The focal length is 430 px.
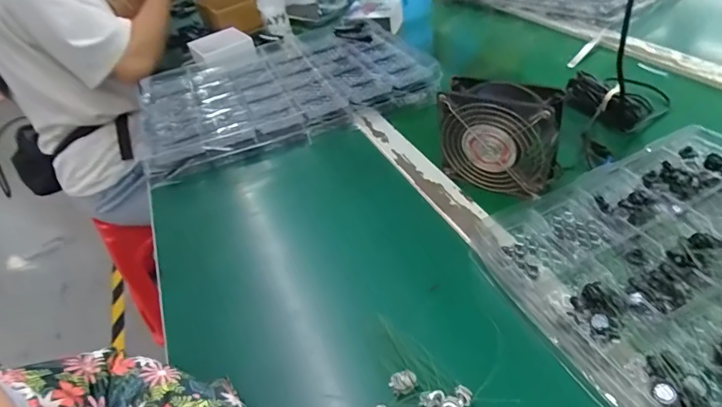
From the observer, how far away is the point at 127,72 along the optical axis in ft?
2.938

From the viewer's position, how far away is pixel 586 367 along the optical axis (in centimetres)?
32.3

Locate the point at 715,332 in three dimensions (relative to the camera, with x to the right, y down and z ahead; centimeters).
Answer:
(26.0, 9.5, 31.3)

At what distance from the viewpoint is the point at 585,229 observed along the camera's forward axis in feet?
1.309

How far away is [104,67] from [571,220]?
879 millimetres

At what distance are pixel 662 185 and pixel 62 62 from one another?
99.6 centimetres

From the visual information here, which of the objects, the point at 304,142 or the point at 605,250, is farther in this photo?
the point at 304,142

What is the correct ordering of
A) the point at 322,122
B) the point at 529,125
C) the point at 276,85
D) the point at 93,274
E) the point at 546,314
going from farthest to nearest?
the point at 93,274 → the point at 276,85 → the point at 322,122 → the point at 529,125 → the point at 546,314

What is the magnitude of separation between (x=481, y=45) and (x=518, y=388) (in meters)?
0.929

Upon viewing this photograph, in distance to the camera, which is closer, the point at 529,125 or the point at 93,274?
the point at 529,125

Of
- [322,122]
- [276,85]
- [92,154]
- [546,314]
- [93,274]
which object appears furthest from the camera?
[93,274]

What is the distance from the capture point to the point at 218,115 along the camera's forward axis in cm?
66.3

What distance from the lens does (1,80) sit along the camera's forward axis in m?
0.849

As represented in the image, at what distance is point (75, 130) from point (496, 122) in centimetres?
90.7

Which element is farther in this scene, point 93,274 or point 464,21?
point 93,274

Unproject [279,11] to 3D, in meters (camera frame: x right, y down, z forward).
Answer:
(-0.189, -0.446, 0.992)

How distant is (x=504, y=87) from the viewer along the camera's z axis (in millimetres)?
440

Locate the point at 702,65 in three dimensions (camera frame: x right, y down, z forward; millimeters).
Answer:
(500, -202, 625)

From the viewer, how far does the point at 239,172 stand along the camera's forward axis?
23.66 inches

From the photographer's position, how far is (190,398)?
0.926ft

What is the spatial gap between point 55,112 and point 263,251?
1.884 ft

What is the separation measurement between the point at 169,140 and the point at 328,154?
237 mm

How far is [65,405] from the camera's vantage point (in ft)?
0.825
